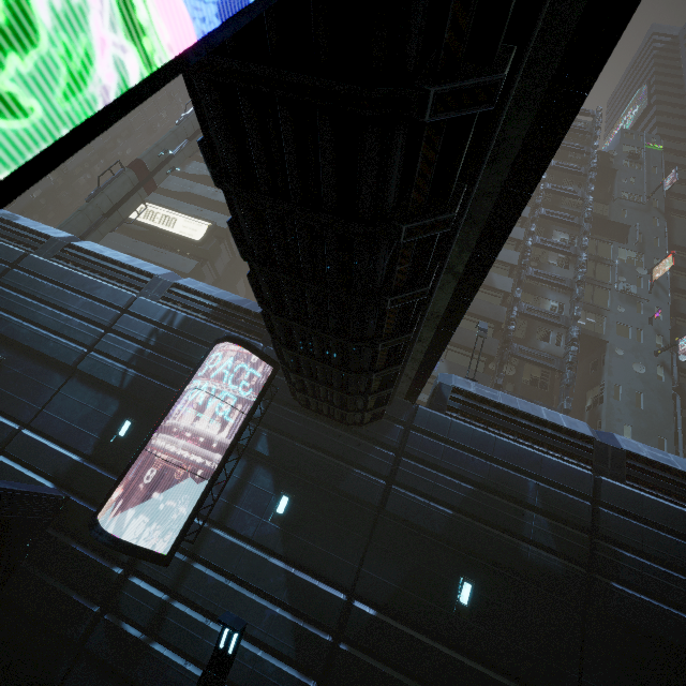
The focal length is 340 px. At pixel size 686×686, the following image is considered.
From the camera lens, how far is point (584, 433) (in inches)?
473

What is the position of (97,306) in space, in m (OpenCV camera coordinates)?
(-9.99, -1.50, 13.93)

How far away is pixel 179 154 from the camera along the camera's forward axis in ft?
84.2

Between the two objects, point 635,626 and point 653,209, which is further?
point 653,209

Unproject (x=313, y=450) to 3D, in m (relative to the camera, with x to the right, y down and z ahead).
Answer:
(-0.97, 3.53, 11.23)

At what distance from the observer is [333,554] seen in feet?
32.7

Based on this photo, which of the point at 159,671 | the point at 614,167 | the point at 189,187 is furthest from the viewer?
the point at 614,167

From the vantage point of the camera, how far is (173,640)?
8.86 m

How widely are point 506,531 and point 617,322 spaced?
26.9m

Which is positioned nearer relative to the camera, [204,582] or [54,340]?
[204,582]

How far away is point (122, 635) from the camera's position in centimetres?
891

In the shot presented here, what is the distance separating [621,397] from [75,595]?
32423 millimetres

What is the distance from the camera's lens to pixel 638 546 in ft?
32.5

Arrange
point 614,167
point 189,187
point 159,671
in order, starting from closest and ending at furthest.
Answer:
point 159,671 → point 189,187 → point 614,167

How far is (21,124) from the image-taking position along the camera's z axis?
500 mm

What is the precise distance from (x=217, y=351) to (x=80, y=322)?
5.66 meters

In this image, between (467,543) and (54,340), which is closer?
(467,543)

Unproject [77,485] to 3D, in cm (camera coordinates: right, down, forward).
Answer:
(-824, 441, 1066)

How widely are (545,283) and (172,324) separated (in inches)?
1117

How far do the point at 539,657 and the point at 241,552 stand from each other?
833 centimetres

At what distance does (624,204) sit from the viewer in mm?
35688

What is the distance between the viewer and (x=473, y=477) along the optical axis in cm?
1080

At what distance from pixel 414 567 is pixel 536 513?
4.05 metres
